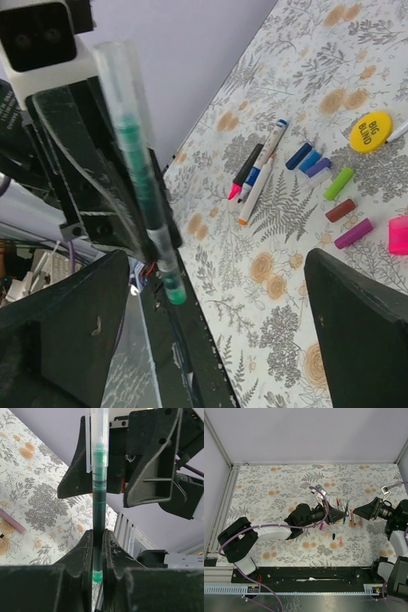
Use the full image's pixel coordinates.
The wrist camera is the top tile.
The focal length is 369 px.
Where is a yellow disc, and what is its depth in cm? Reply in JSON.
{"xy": [371, 132], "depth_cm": 40.5}
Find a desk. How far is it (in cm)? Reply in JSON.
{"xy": [253, 331], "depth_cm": 42.8}
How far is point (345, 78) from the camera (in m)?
0.486
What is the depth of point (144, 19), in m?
0.804
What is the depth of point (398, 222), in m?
0.322
